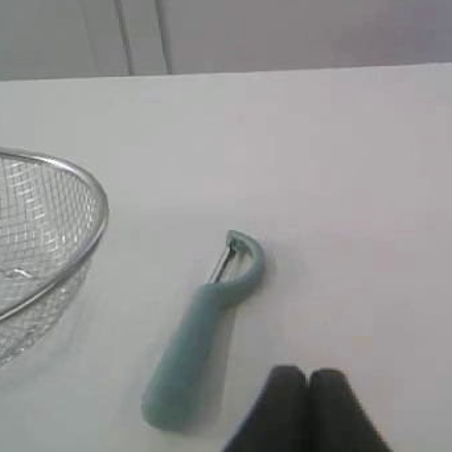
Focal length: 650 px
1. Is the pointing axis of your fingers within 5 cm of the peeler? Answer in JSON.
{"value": false}
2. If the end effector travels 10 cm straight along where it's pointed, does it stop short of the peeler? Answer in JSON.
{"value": true}
